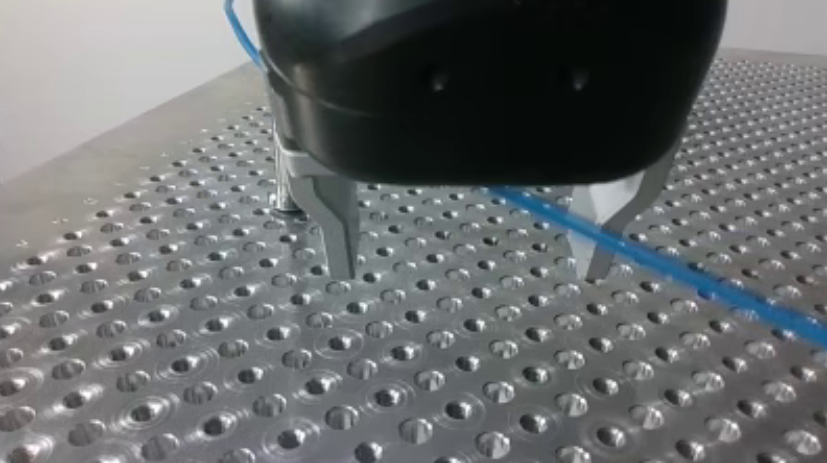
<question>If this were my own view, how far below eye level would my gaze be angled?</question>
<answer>28°</answer>
